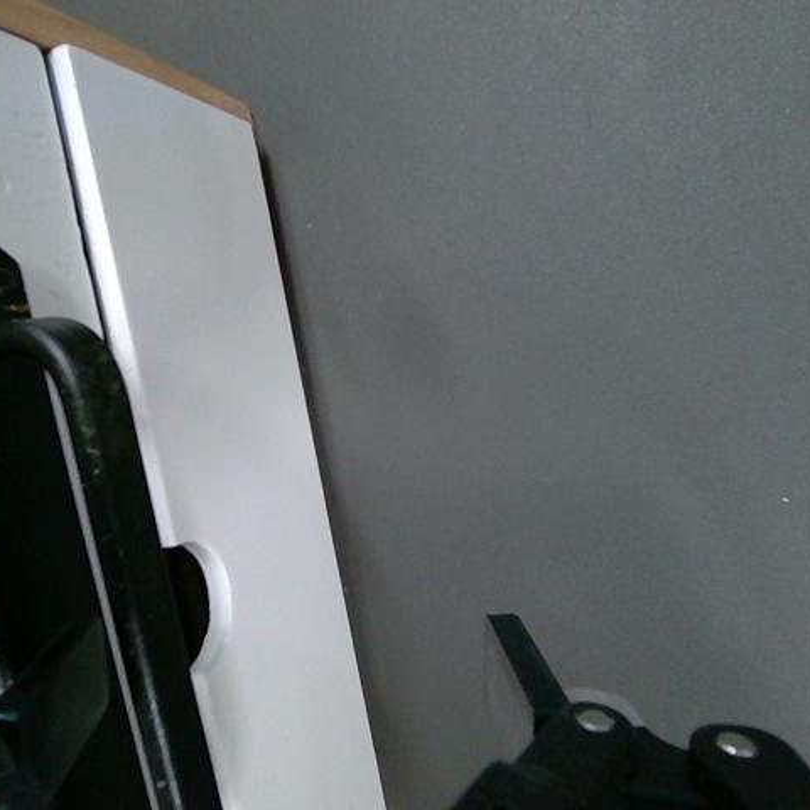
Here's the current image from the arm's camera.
Tell me how the hand must move, in its own frame, to be at the black bar handle at pixel 105,507. Answer in a sentence.
=> Move the gripper 3.6cm to the left, 4.6cm up and 3.0cm back.
